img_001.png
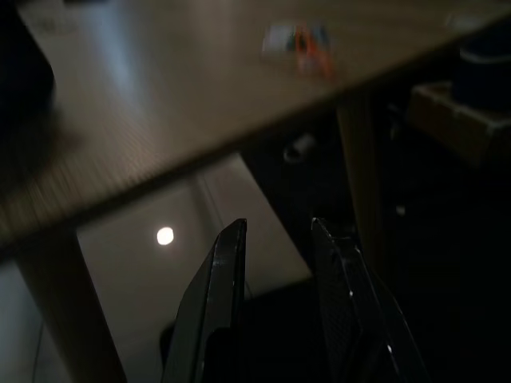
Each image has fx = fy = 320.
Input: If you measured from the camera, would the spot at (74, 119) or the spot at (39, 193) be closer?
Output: spot at (39, 193)
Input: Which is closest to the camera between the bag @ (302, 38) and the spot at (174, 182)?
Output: spot at (174, 182)
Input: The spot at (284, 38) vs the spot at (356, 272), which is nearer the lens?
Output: spot at (356, 272)
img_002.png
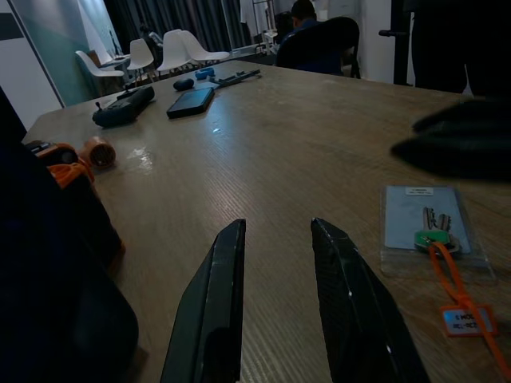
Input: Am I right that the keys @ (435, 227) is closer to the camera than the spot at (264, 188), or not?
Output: yep
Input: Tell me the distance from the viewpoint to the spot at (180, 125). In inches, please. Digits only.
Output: 24.4
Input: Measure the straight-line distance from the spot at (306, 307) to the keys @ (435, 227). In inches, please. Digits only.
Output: 4.9
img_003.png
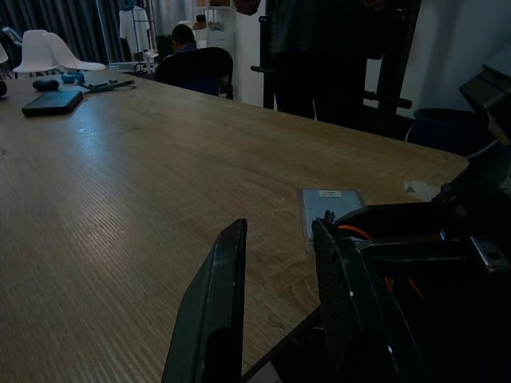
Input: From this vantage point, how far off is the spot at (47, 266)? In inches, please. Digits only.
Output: 9.2
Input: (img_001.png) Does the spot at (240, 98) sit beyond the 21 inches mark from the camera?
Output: nope
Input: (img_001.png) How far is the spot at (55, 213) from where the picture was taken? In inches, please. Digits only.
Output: 5.6
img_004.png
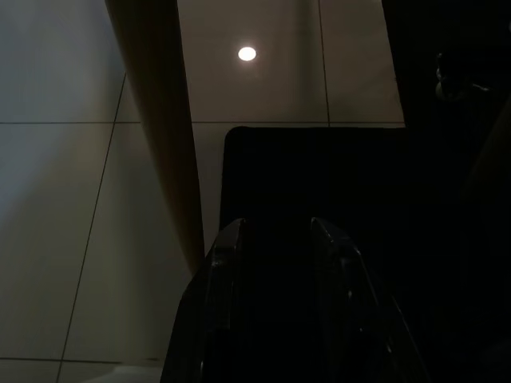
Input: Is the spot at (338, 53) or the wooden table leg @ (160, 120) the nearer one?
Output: wooden table leg @ (160, 120)
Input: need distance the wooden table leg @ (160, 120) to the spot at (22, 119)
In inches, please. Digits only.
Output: 32.3
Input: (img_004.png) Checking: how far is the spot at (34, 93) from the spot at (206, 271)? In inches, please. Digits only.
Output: 43.4
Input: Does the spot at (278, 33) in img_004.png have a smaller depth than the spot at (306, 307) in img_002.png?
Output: nope
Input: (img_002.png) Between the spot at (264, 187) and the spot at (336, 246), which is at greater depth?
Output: spot at (264, 187)
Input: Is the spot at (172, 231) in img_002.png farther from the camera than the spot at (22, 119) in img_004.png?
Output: nope
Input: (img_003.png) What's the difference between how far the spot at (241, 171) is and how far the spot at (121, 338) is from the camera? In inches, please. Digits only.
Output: 8.2
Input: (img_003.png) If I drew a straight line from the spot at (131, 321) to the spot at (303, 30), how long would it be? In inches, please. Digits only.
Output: 40.9
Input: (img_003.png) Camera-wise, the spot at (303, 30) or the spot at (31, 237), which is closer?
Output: spot at (31, 237)
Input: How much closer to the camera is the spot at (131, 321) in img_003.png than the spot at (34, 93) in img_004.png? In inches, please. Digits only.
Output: 29.1
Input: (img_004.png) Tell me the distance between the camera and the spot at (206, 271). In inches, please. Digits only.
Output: 3.2
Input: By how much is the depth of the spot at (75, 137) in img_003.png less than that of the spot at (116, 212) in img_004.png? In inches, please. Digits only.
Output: 11.4
